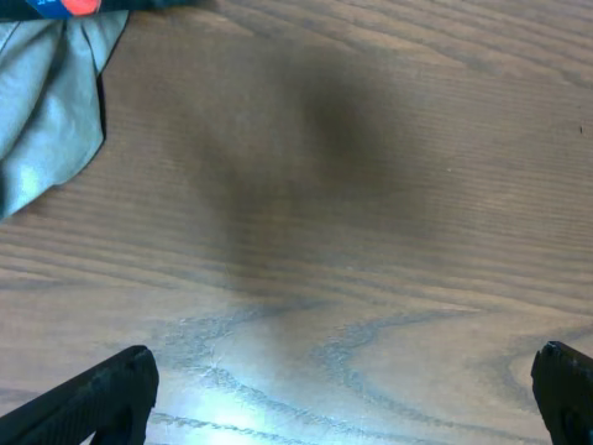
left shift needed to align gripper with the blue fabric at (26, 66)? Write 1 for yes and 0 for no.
1
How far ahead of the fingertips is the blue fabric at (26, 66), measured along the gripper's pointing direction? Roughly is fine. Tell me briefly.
I'd say 6 in.
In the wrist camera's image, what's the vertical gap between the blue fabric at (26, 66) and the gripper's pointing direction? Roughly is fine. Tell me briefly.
Offset is 2 in up.
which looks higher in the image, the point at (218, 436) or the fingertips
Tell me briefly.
In the image, the fingertips appear higher than the point at (218, 436).
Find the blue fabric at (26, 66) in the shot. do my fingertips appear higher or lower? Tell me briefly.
The fingertips are lower in the shot.
